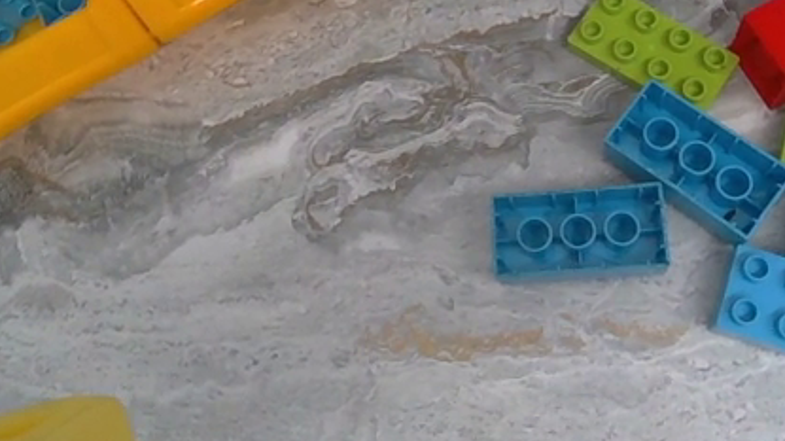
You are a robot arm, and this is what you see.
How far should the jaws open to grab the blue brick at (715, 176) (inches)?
1.4

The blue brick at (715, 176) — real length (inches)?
2.5

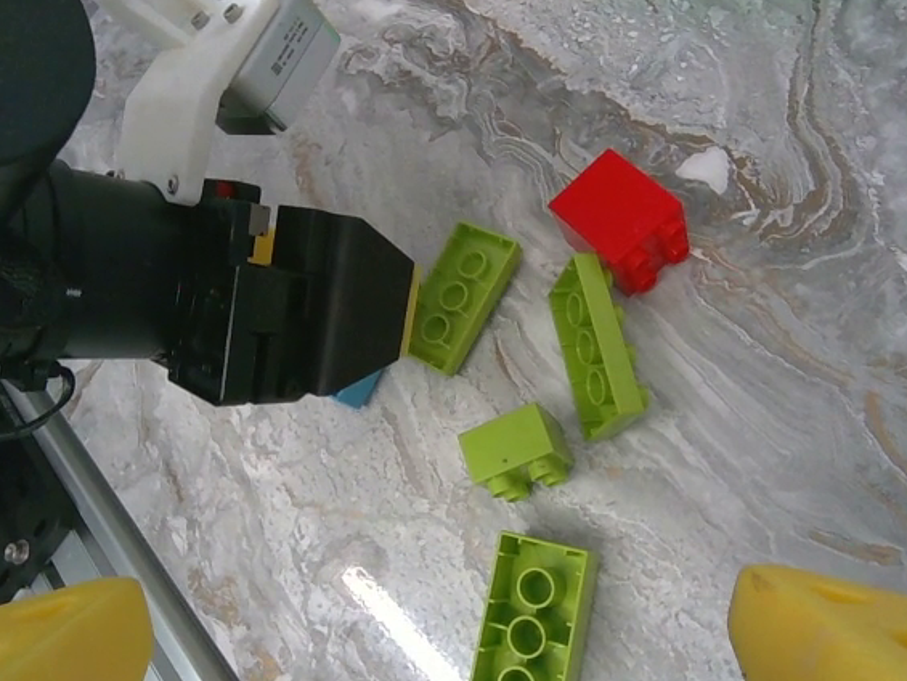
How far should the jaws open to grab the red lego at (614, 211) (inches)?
1.3

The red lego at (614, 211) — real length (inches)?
1.9

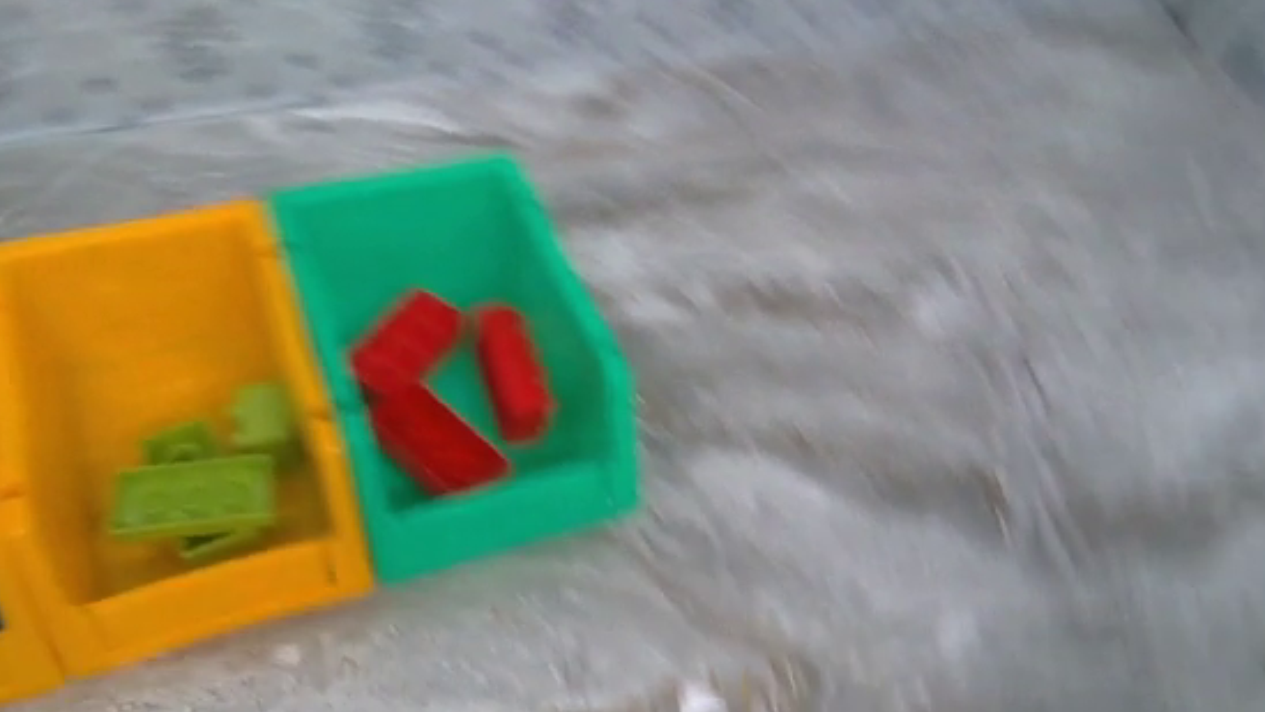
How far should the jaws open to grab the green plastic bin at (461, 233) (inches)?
4.7

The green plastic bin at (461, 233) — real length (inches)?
7.2

